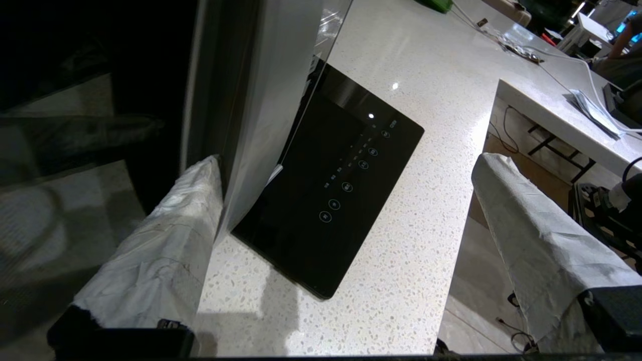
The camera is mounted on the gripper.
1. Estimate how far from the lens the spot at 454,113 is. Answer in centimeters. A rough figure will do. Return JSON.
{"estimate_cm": 54}
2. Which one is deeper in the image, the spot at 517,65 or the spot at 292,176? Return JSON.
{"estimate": "spot at 517,65"}
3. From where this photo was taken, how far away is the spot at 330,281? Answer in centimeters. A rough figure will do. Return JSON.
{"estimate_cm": 27}
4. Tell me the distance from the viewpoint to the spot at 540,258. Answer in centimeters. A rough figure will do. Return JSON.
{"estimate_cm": 8}
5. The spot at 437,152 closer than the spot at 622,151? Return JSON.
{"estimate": true}
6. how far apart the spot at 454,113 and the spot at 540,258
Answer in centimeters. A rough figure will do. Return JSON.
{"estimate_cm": 51}
